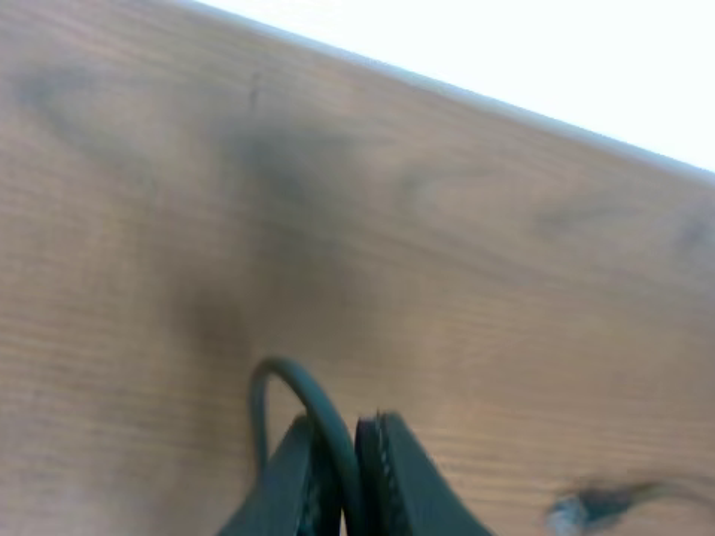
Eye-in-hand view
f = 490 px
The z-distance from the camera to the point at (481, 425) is 25 centimetres.
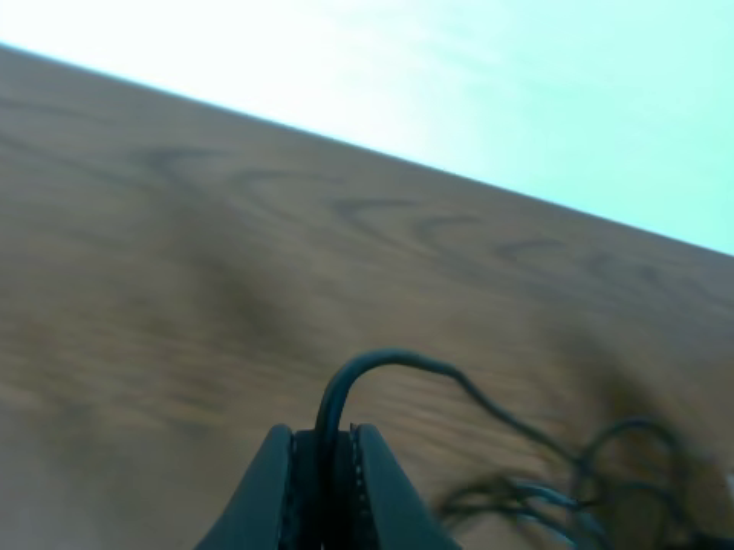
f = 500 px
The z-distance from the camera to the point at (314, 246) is 49 centimetres.
